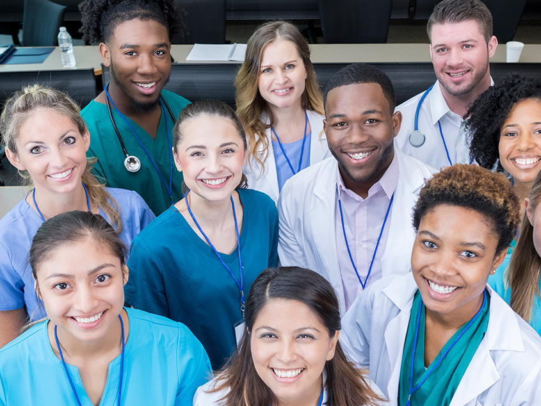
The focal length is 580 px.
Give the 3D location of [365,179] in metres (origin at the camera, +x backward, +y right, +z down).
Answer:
(-2.13, 0.35, -0.09)

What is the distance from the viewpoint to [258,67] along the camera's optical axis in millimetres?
2607

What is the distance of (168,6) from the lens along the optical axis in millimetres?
2541

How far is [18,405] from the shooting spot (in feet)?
5.57

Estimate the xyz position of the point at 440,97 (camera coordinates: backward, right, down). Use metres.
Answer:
(-2.66, 0.79, -0.49)

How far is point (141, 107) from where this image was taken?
97.6 inches

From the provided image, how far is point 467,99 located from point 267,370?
5.51ft

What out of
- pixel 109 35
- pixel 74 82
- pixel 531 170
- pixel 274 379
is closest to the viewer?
pixel 274 379

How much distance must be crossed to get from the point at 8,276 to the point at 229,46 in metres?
2.93

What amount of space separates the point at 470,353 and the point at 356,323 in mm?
433

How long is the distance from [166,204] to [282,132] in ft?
2.04

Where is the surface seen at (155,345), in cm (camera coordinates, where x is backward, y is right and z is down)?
(-175, -34, 42)

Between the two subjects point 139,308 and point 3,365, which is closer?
point 3,365

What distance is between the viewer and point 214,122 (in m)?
1.98

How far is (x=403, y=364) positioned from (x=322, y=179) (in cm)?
81

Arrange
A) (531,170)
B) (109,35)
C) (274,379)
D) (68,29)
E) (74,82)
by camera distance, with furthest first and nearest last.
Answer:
(68,29), (74,82), (109,35), (531,170), (274,379)

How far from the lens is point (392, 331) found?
5.86 feet

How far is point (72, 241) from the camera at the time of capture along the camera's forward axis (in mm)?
1649

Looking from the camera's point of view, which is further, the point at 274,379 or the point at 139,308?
the point at 139,308

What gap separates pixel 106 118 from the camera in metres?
2.50

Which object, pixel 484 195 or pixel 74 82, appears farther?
pixel 74 82

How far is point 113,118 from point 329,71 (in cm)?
213

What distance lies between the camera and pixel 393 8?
614 cm
